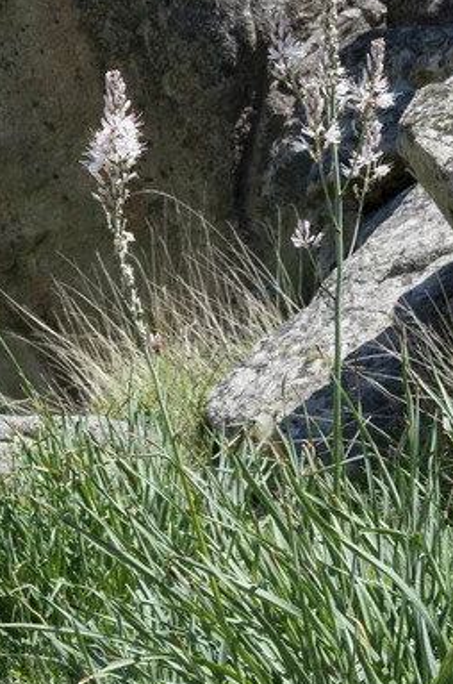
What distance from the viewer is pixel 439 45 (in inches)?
357

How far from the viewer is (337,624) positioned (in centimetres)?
279

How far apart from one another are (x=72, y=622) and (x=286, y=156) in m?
6.54

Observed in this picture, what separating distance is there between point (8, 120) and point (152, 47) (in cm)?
119

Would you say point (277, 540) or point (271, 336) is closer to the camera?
point (277, 540)

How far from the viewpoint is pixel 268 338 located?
654 centimetres

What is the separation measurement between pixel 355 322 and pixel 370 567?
2.95 metres

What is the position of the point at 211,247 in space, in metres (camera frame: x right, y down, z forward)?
(-0.10, -0.59, 9.15)

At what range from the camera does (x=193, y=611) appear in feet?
9.76

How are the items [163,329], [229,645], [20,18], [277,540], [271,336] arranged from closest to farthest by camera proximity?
[229,645] → [277,540] → [271,336] → [163,329] → [20,18]

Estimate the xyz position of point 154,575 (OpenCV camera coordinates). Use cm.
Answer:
(-15, 48, 301)

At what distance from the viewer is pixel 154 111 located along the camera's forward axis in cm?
954

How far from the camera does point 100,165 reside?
3008 mm

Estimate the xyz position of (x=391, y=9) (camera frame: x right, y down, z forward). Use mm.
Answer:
(1128, -2269, 9903)

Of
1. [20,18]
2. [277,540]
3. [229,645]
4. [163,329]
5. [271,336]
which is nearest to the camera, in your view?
[229,645]

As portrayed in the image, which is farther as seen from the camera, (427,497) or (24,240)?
(24,240)

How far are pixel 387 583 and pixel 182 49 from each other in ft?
22.2

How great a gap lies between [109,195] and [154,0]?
21.8 ft

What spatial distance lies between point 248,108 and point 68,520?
249 inches

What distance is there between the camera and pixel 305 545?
2.92m

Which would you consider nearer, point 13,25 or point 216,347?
point 216,347

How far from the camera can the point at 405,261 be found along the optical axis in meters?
6.34

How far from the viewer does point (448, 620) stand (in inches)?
112
